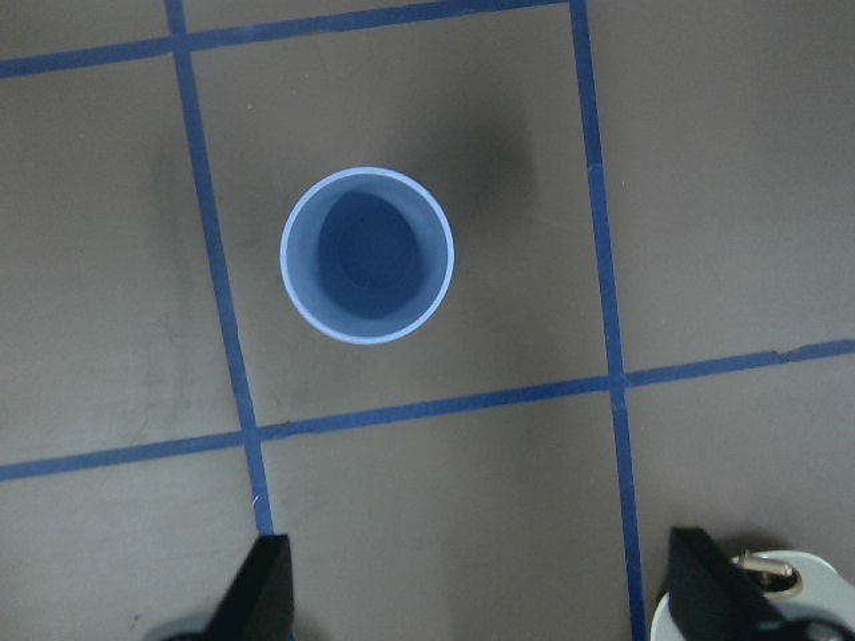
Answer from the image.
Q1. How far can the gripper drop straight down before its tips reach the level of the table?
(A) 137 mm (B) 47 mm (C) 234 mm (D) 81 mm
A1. (C)

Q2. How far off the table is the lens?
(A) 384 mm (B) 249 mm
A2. (A)

